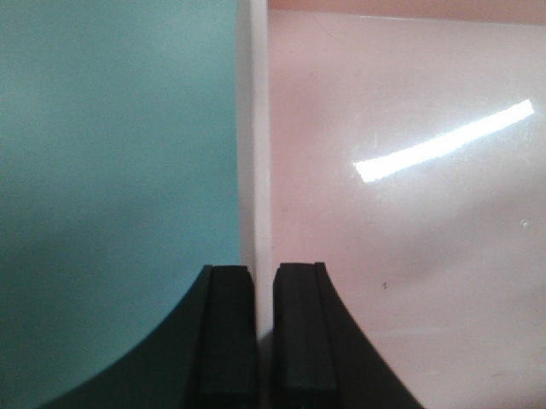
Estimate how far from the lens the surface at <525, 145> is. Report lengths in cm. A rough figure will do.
23cm
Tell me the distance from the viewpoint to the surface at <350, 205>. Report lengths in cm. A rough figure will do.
22cm
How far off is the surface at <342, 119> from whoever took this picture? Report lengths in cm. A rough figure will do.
22cm
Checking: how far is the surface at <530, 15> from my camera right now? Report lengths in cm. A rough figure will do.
21cm
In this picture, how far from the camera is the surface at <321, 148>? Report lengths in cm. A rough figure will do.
22cm
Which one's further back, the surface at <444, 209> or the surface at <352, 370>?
the surface at <444, 209>
